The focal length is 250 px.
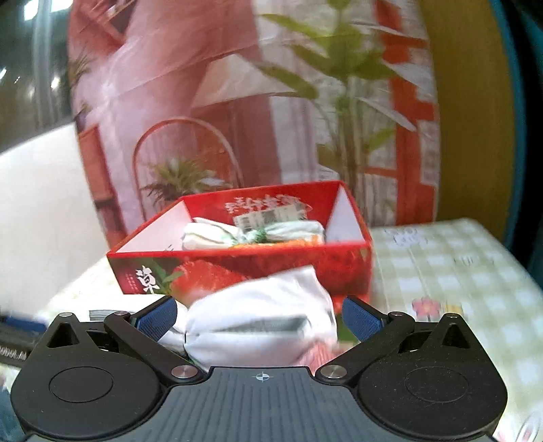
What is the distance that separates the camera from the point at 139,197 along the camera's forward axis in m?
0.84

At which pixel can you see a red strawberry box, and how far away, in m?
(238, 269), 0.244 m

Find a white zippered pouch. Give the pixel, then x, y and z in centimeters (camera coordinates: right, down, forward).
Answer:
[261,323], at (0.0, 7.4, 21.2)

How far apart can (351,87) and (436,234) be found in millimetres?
369

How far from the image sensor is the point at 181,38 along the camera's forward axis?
52.1 cm

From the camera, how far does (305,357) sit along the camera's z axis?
0.661ft

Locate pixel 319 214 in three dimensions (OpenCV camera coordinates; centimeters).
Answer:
(10.3, -4.1, 43.6)

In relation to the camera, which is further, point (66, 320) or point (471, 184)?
point (471, 184)

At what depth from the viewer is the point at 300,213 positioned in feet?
1.45

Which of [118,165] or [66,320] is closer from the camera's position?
[66,320]

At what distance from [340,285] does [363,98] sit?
45.5cm

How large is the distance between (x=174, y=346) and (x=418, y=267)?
37.6cm

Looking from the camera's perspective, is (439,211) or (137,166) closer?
(439,211)

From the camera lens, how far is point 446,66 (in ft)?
1.18

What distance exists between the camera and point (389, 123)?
1.561 ft

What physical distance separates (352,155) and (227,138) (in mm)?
320

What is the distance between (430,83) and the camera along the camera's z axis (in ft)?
1.28

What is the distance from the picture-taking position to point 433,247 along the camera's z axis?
39.9 cm

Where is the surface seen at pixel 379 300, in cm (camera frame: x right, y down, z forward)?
(16.3, 8.7, 31.6)
